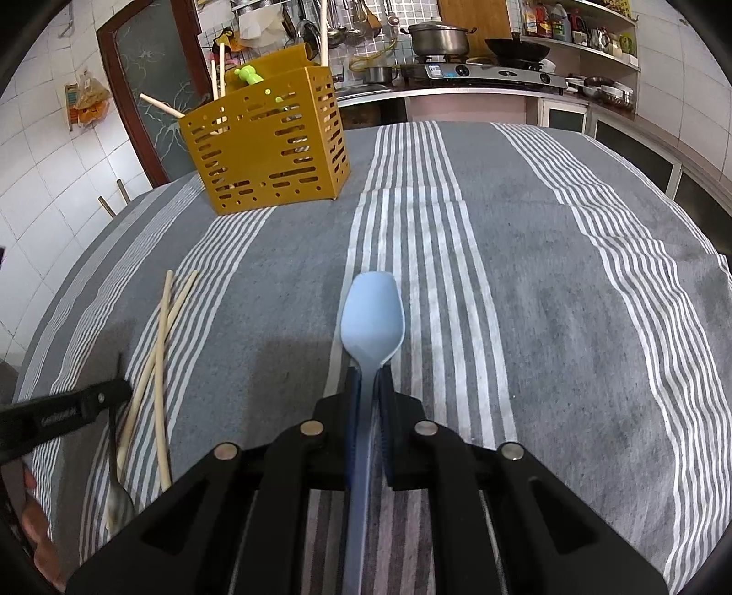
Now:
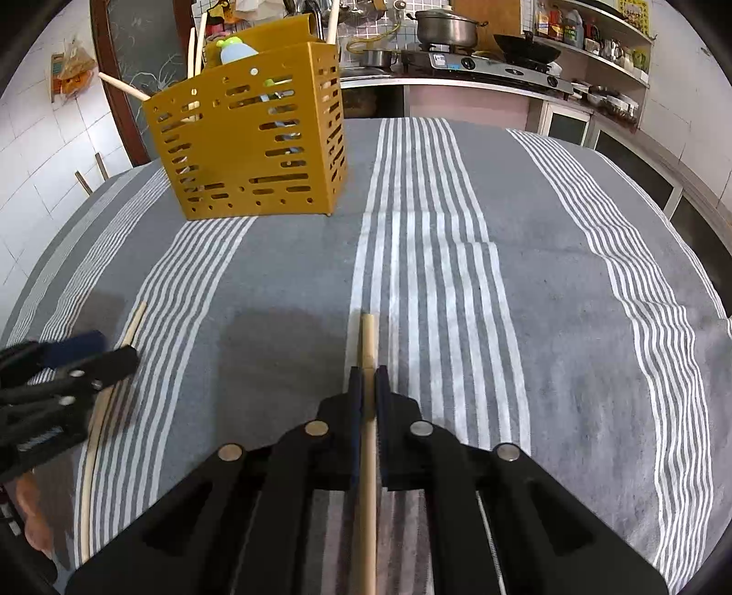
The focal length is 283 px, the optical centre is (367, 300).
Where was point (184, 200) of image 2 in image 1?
[215, 198]
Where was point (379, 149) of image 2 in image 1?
[376, 149]
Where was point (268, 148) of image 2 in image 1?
[282, 149]
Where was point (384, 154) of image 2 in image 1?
[380, 153]
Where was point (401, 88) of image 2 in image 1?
[403, 101]
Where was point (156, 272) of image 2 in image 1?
[193, 252]
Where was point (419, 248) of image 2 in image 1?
[403, 211]
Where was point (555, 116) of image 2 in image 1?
[552, 111]
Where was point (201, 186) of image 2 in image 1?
[230, 184]
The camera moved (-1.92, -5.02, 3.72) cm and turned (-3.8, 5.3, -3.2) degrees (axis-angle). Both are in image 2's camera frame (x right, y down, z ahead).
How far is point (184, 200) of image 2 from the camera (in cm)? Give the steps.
In image 1: (215, 198)
Lens distortion: too large to triangulate
Depth by eye: about 20.6 cm
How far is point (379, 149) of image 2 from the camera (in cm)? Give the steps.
In image 1: (376, 149)
Lens distortion: too large to triangulate
Depth by eye: about 27.2 cm
